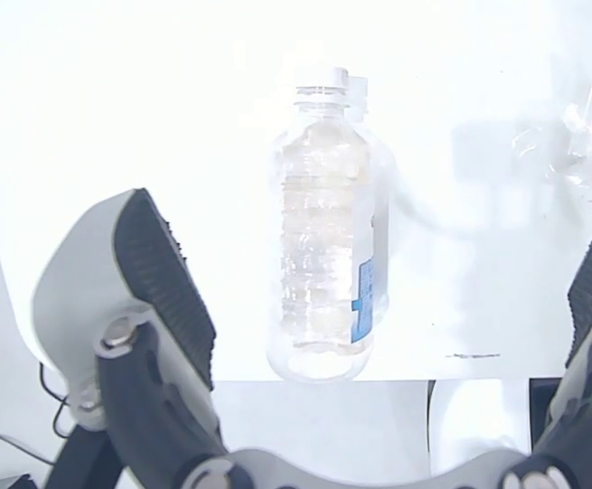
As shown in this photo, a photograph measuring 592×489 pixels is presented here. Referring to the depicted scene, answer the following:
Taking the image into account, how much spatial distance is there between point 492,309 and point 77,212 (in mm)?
309

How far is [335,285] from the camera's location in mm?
226

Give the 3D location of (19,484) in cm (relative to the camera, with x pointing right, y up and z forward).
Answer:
(-74.0, -64.2, 131.1)

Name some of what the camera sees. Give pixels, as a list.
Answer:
- water bottle [319, 227]

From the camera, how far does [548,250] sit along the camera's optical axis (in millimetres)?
259

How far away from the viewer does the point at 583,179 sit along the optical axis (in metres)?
0.241

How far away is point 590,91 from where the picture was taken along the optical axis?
0.743 ft

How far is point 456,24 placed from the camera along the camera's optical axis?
23.9cm

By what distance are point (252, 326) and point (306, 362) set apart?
0.096m

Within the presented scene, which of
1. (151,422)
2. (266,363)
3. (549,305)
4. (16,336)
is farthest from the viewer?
(16,336)

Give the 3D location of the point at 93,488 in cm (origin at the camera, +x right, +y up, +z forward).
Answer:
(-3.6, -4.3, 8.6)

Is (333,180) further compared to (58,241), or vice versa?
(58,241)

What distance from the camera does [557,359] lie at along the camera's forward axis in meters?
0.275

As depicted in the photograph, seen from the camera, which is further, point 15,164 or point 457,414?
point 457,414

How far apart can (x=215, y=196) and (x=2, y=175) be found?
6.82 inches

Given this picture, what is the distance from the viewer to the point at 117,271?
101mm

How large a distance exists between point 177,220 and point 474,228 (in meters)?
0.208

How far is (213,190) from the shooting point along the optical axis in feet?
1.025
